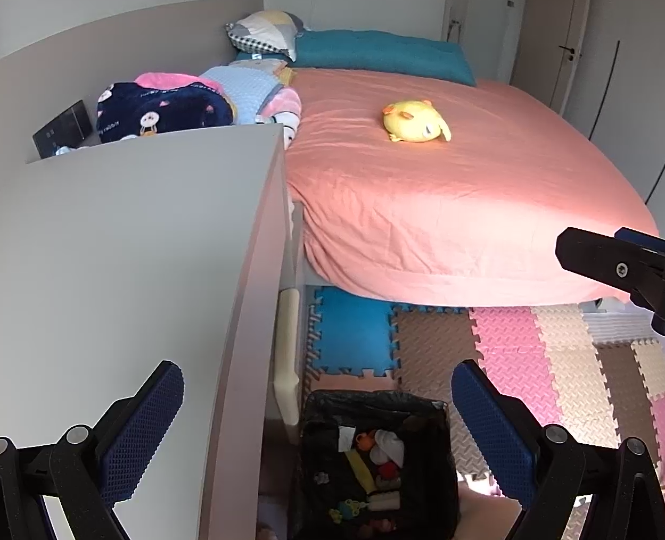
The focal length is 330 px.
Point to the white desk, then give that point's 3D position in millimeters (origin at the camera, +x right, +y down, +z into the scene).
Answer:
(94,282), at (-182, 8, 204)

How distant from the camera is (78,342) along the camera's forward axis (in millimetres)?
168

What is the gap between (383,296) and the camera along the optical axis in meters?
1.025

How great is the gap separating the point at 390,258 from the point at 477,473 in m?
0.666

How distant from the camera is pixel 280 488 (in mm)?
707

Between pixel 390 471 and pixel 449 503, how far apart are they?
20.2 centimetres

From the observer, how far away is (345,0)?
2.070 m

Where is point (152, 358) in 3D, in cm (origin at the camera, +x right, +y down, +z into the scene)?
(-10.7, 5.2, 16.9)

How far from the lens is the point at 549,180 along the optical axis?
907mm

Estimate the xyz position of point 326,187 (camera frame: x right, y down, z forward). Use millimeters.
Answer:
(-15, -205, 801)

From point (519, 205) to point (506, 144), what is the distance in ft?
1.275

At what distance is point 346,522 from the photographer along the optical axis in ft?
2.022

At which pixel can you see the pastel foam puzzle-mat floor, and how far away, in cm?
[520,360], 96.6 cm

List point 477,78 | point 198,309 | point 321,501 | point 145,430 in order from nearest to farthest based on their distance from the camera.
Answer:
point 145,430 → point 198,309 → point 321,501 → point 477,78

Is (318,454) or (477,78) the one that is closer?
(318,454)

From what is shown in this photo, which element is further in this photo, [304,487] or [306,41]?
[306,41]

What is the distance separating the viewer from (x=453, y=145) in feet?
3.215

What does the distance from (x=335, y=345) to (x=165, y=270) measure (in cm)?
84.6

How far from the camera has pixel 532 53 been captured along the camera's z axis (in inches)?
84.74

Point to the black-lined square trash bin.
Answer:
(371, 479)
